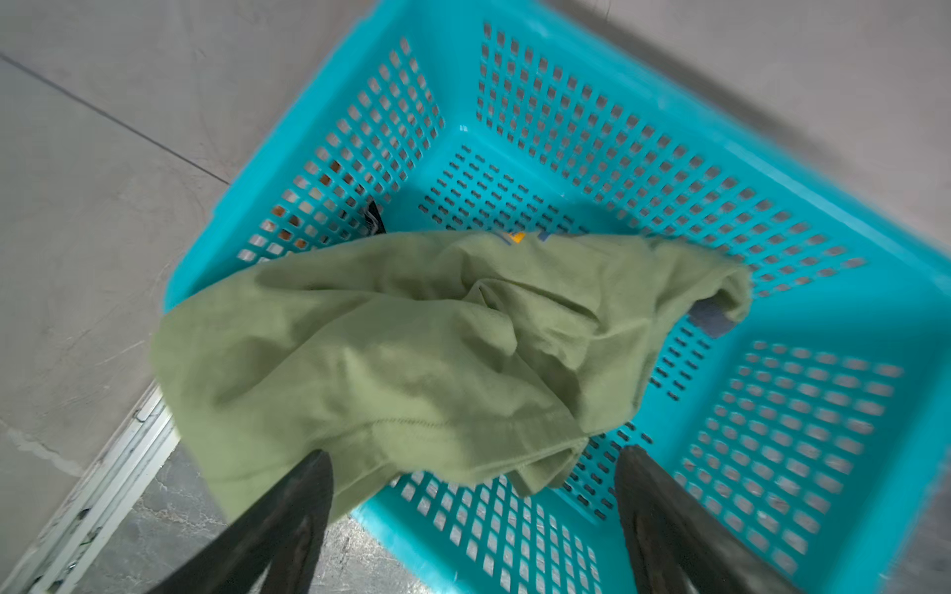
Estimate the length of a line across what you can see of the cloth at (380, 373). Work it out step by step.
Physical size: about 29.3 cm
Edges: (165, 399), (664, 339)
Size in the image = sqrt((664 - 165)^2 + (399 - 339)^2) = 503 px
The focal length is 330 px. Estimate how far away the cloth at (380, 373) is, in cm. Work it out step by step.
Depth = focal length * physical size / size in the image = 330 * 29.3 / 503 = 19.2 cm
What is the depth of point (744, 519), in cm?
18.4
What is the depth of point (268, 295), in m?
0.168
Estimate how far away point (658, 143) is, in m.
0.192
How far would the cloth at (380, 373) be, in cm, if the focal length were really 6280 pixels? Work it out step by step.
Depth = focal length * physical size / size in the image = 6280 * 29.3 / 503 = 365.8 cm
